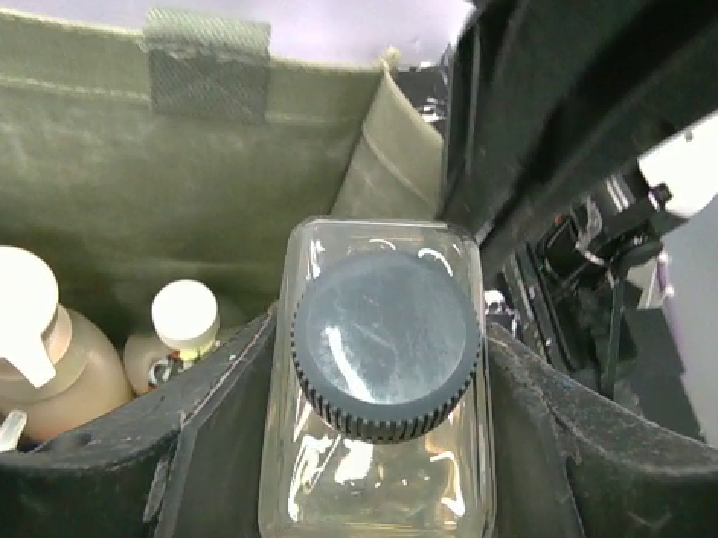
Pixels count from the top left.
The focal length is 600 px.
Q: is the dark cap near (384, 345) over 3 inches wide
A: Nope.
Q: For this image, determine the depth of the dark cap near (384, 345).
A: 0.108 metres.
